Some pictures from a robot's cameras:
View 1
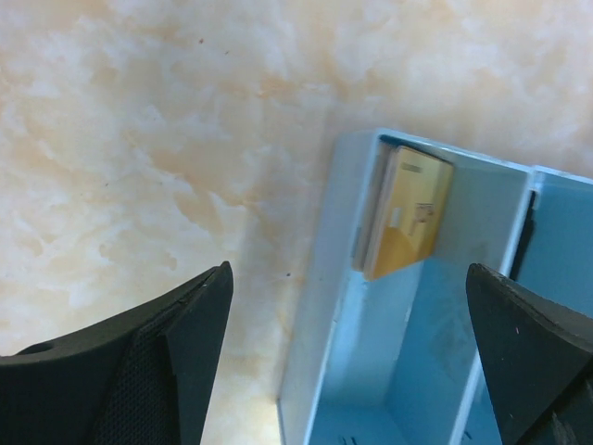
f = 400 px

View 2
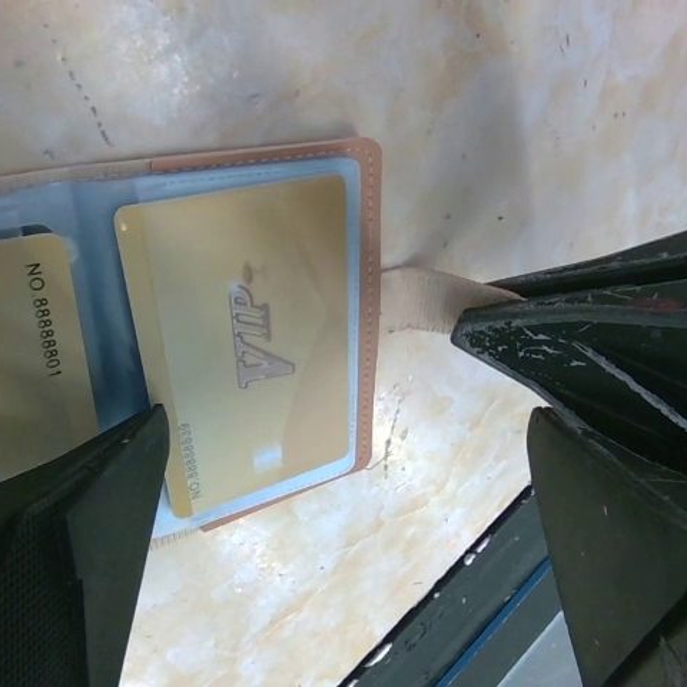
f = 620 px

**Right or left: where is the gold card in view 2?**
Left

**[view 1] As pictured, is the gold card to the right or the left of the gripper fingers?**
Right

